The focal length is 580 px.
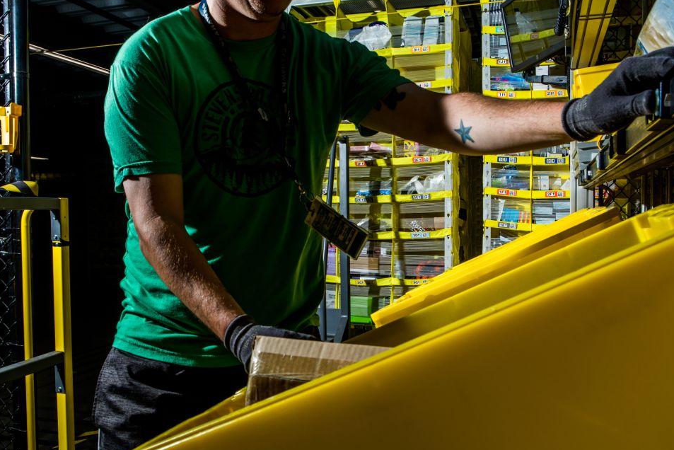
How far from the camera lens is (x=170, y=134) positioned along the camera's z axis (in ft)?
4.22

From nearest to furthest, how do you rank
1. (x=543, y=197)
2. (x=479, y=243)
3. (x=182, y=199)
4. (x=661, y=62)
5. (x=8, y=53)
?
(x=661, y=62)
(x=182, y=199)
(x=8, y=53)
(x=543, y=197)
(x=479, y=243)

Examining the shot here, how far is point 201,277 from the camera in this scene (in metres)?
1.13

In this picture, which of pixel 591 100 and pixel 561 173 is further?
pixel 561 173

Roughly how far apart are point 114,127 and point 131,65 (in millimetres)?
141

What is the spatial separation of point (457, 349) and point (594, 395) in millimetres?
146

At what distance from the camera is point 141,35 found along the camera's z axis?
1349 mm

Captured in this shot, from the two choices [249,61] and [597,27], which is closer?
[249,61]

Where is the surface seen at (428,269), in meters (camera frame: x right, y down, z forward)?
(0.87, 0.42, 5.48)

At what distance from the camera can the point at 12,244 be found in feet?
9.62

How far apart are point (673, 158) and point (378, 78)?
87 centimetres

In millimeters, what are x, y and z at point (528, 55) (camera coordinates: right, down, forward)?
(1171, -1034, 3529)

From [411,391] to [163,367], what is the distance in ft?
2.96

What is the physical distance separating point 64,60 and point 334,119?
10.4 meters

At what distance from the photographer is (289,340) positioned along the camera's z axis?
2.48 ft

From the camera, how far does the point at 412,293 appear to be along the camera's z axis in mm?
2688

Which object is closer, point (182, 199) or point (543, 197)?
point (182, 199)

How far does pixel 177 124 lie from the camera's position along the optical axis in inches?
53.3

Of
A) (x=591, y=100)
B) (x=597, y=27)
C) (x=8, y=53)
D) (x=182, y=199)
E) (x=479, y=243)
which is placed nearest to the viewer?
(x=591, y=100)

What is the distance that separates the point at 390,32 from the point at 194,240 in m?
4.67

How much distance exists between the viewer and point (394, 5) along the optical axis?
20.4 ft

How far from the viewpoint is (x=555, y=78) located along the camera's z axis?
4146 millimetres

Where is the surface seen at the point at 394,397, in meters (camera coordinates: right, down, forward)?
(0.06, 0.19, 0.63)
